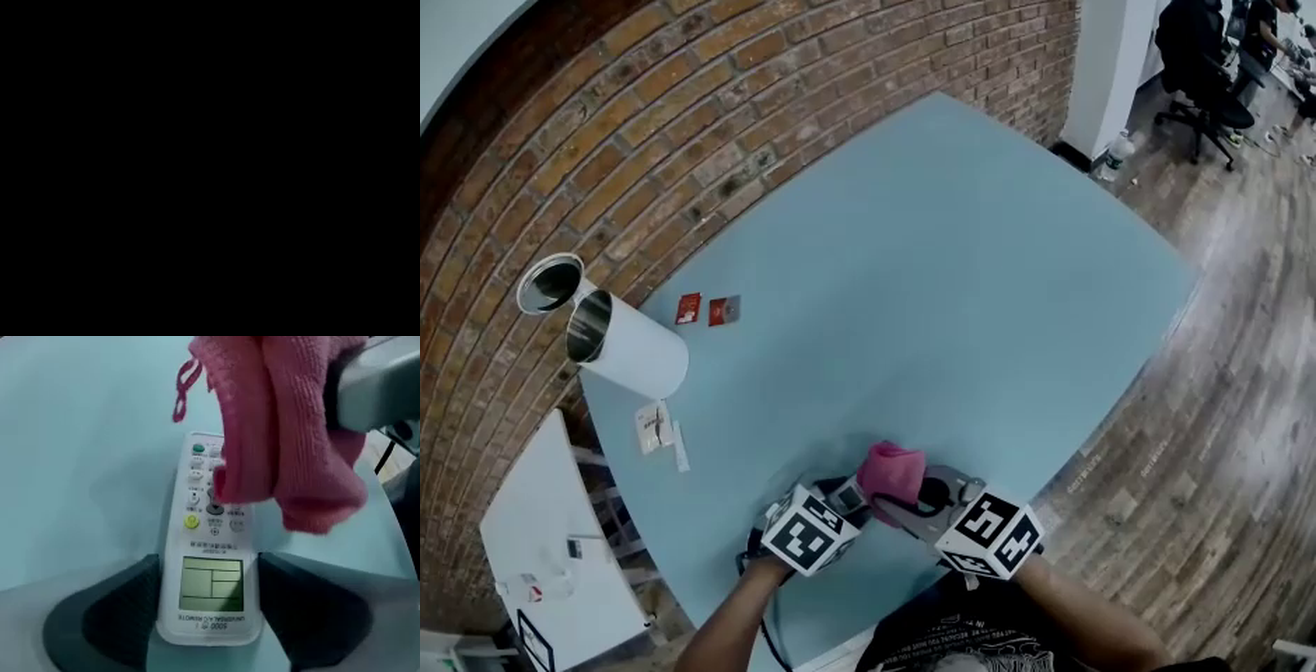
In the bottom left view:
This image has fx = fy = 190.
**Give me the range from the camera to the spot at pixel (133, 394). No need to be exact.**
Around 178 millimetres

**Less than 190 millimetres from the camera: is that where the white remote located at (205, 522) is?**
Yes

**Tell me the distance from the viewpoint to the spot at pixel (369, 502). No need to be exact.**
Around 154 millimetres

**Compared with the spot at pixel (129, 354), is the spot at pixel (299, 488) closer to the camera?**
Yes

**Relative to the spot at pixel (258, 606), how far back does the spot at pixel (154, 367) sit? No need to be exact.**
Around 133 millimetres

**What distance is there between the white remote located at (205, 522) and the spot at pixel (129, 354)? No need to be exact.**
Around 288 millimetres

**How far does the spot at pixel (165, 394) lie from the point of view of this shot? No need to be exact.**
Around 184 millimetres

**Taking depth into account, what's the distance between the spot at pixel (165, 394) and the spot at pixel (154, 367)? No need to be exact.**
Around 69 millimetres

